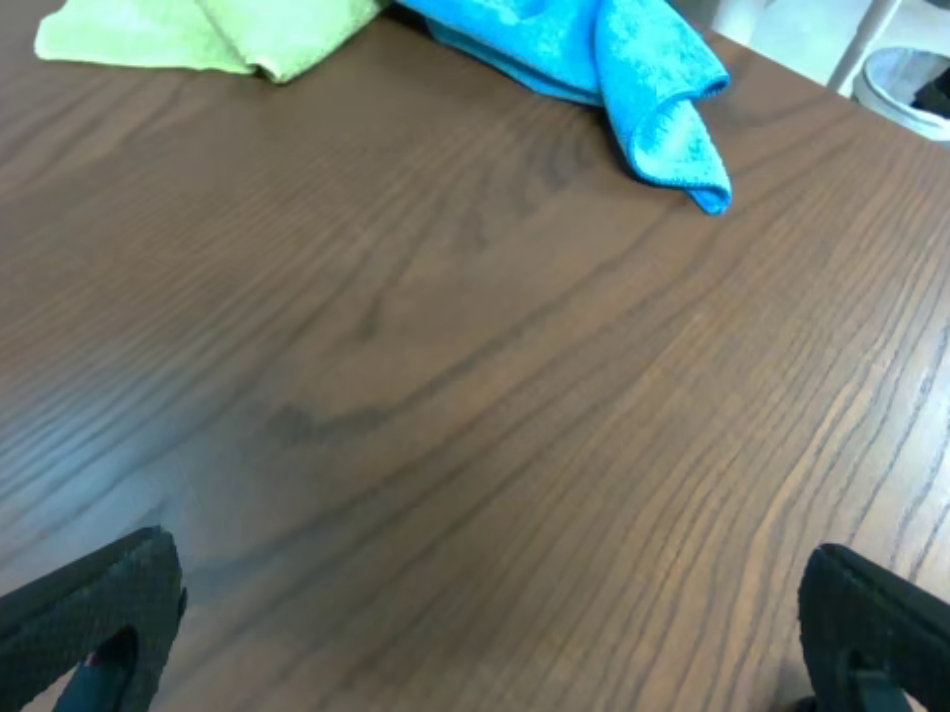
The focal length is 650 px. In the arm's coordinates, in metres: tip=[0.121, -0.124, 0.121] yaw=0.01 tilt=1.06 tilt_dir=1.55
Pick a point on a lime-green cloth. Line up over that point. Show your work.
Lime-green cloth: pixel (231, 36)
Going straight down, the gripper lands: below the picture
Offset right in the picture ≈ -0.143 m
Offset up in the picture ≈ 0.328 m
Picture right, in the arm's axes = (cos(yaw), sin(yaw)) = (cos(0.01), sin(0.01)) = (1.000, 0.010)
Picture up, in the arm's axes = (-sin(yaw), cos(yaw)) = (-0.010, 1.000)
Move = offset right × picture right + offset up × picture up = -0.143 × (1.000, 0.010) + 0.328 × (-0.010, 1.000) = (-0.146, 0.327) m
Goal = tip + move = (0.121, -0.124) + (-0.146, 0.327) = (-0.025, 0.203) m
Distance to move = √((-0.146)² + 0.327²) = 0.358 m
Already lined up (within 0.02 m)? 0.358 ≥ 0.02, so no
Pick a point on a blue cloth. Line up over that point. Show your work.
Blue cloth: pixel (615, 56)
Going straight down, the gripper lands: below the picture
Offset right in the picture ≈ 0.071 m
Offset up in the picture ≈ 0.305 m
Picture right, in the arm's axes = (cos(yaw), sin(yaw)) = (cos(0.01), sin(0.01)) = (1.000, 0.010)
Picture up, in the arm's axes = (-sin(yaw), cos(yaw)) = (-0.010, 1.000)
Move = offset right × picture right + offset up × picture up = 0.071 × (1.000, 0.010) + 0.305 × (-0.010, 1.000) = (0.068, 0.306) m
Goal = tip + move = (0.121, -0.124) + (0.068, 0.306) = (0.189, 0.182) m
Distance to move = √(0.068² + 0.306²) = 0.313 m
Already lined up (within 0.02 m)? 0.313 ≥ 0.02, so no
